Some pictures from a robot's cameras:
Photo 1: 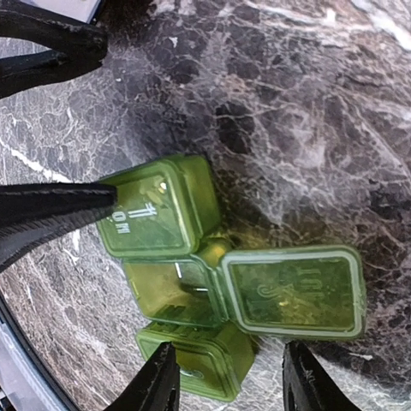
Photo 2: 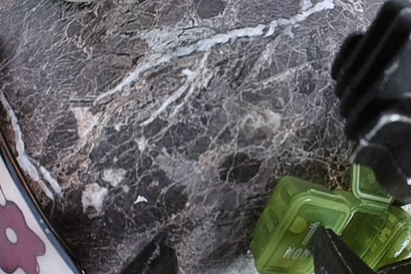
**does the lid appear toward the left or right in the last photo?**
right

